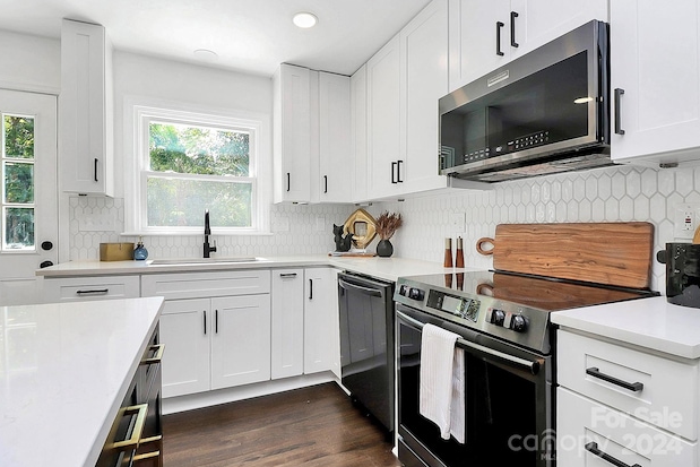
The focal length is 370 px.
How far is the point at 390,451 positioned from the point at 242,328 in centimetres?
121

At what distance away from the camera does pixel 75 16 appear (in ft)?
7.53

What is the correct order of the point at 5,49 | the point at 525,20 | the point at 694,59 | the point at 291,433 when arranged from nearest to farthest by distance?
the point at 694,59, the point at 525,20, the point at 291,433, the point at 5,49

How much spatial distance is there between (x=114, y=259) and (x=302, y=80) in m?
1.98

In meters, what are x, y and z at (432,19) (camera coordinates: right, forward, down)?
(0.47, 2.11, -1.23)

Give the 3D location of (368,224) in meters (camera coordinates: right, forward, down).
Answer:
(0.15, 3.05, -0.08)

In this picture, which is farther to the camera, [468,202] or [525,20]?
[468,202]

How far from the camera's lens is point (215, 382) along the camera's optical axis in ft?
7.89

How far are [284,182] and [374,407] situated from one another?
178cm

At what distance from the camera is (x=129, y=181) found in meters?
2.79

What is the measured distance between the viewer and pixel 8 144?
97.5 inches

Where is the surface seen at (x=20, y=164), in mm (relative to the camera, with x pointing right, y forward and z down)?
(-2281, 2506, -478)

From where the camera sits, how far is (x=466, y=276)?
1851 millimetres

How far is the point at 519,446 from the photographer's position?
116cm

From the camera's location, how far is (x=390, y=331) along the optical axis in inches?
75.3

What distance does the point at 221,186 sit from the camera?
313cm

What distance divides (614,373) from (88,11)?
124 inches

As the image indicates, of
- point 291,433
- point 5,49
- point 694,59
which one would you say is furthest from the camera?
point 5,49

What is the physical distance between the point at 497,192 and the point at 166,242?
7.99 ft

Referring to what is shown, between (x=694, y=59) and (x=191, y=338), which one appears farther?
(x=191, y=338)

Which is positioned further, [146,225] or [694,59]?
[146,225]

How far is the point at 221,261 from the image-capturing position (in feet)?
9.20

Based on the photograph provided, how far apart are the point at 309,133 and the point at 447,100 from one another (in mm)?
1436
